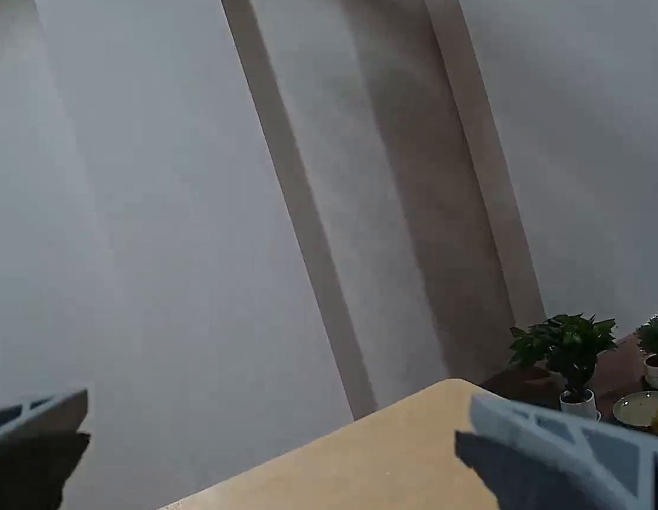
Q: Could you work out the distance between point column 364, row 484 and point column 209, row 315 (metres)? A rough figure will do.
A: 1.2 m
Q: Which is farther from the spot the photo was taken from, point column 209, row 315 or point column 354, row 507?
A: point column 209, row 315
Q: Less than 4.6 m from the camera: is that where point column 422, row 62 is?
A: yes
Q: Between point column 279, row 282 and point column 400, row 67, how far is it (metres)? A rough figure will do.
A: 0.9 m
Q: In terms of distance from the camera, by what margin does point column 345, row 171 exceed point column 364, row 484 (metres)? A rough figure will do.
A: 1.5 m
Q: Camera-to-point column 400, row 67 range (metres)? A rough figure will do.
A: 2.0 m
